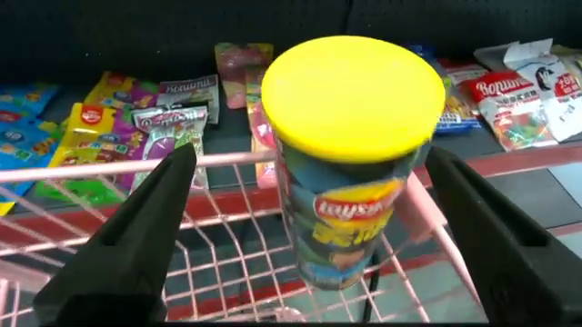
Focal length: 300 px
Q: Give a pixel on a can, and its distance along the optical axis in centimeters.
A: (350, 182), 11.2 cm
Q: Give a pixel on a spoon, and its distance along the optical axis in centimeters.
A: I can't spot any spoon.
